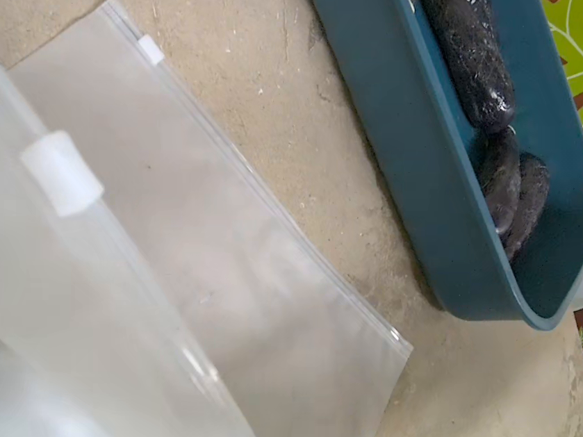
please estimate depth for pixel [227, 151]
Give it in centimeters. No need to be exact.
25cm from the camera.

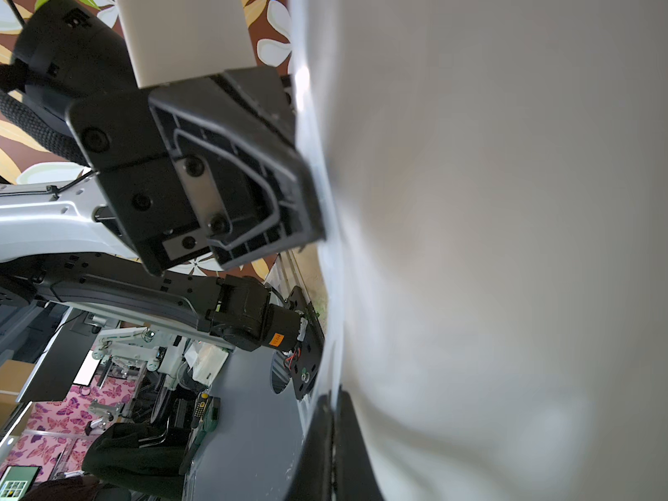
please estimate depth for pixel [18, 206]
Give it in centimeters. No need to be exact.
23cm from the camera.

